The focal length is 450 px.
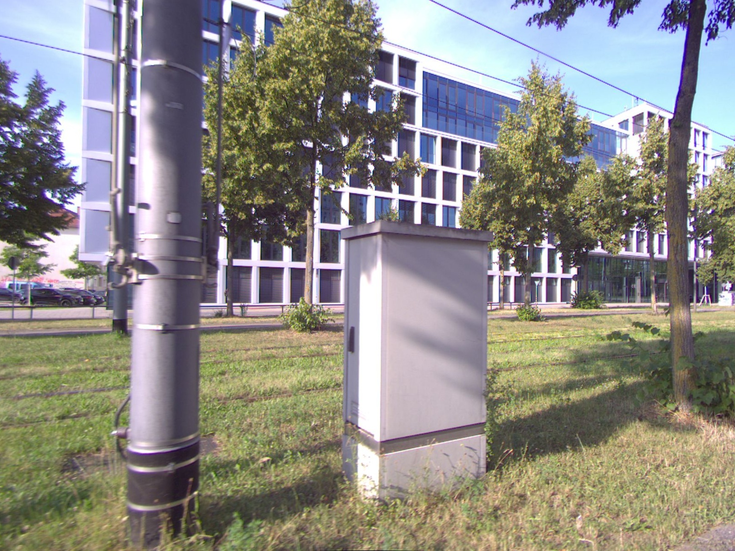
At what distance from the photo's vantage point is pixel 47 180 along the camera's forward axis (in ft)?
64.8

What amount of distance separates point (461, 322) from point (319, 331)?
35.2ft

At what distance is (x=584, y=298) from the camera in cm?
3778

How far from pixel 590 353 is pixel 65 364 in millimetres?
10008

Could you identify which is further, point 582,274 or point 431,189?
point 431,189

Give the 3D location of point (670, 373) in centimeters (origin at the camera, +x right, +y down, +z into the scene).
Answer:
(328, 102, 484)

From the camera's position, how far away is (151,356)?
880 cm

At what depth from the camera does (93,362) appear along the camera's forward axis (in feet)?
26.4

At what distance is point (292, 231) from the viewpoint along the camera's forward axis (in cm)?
2318

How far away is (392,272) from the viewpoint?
2.84 meters

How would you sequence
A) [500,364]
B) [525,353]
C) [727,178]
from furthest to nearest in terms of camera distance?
[727,178] → [525,353] → [500,364]

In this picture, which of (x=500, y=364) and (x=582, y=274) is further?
(x=582, y=274)

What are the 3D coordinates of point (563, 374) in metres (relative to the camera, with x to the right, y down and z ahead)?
(3.18, 1.54, 7.27)

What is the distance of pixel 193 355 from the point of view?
30.1 feet

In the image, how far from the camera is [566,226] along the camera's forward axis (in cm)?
3706

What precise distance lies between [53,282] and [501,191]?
85784 millimetres

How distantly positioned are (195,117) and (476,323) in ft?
7.15

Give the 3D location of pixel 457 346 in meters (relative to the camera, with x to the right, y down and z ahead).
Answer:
(0.62, 0.47, 3.09)

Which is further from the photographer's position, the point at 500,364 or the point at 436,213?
the point at 436,213

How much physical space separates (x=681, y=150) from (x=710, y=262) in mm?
65514

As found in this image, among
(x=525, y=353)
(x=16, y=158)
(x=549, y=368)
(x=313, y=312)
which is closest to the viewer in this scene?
(x=549, y=368)

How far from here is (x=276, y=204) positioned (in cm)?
2403

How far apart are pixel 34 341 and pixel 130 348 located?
243 cm
